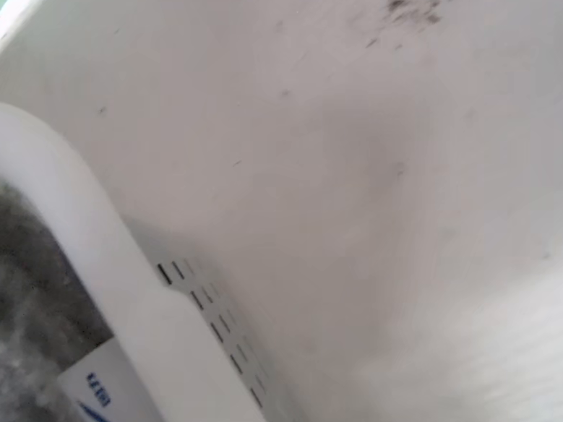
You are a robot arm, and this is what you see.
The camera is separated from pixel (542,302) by 16.8 centimeters.
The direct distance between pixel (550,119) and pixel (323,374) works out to 10.9 centimeters.
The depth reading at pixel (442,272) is 17.4 centimeters.
